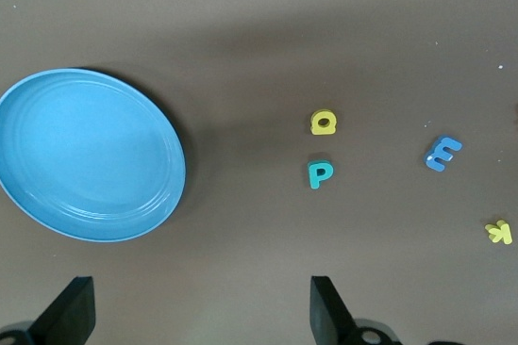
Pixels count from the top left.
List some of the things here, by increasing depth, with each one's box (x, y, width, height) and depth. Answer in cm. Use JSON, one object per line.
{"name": "yellow letter", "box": [310, 109, 27, 26], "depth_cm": 36.6}
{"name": "teal letter p", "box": [308, 160, 26, 29], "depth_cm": 39.2}

